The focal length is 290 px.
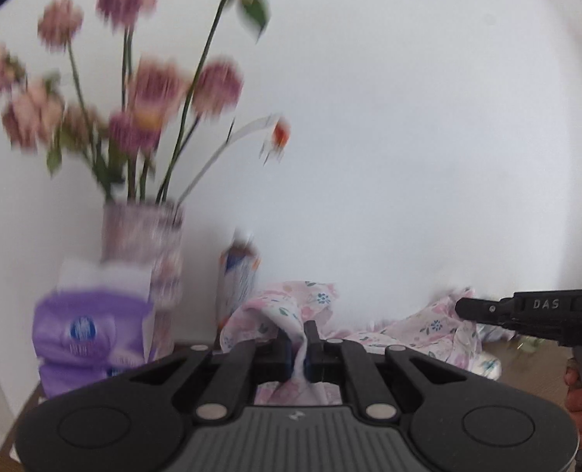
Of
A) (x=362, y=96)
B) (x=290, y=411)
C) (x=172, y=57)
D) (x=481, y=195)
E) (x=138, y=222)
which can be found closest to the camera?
(x=290, y=411)

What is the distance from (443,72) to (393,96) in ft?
0.643

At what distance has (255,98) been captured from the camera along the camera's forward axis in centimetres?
46.0

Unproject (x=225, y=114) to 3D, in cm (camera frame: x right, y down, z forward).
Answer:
(-11.1, -20.7, 45.0)

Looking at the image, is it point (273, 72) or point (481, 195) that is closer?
point (273, 72)

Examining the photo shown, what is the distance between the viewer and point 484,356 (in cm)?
39.9

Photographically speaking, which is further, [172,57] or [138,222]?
[172,57]

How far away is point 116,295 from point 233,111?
34.4 centimetres

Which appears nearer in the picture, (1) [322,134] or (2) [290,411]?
(2) [290,411]

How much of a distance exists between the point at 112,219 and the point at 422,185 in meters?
0.577

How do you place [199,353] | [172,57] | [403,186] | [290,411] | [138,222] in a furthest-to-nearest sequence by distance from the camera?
1. [403,186]
2. [172,57]
3. [138,222]
4. [199,353]
5. [290,411]

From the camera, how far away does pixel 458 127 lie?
58.1 cm

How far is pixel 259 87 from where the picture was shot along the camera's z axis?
458 millimetres

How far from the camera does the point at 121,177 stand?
0.320 metres

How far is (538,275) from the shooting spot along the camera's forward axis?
2.514 feet

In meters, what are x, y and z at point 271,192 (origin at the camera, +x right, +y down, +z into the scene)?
(-0.034, -0.075, 0.491)

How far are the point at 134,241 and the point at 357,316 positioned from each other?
0.444m

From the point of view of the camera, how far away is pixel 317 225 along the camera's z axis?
52.2cm

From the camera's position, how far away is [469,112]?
0.585 metres

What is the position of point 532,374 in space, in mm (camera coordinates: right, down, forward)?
(538, 295, 413)

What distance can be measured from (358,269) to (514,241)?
0.573m

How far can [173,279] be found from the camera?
380 mm

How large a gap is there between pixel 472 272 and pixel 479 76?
0.555 meters
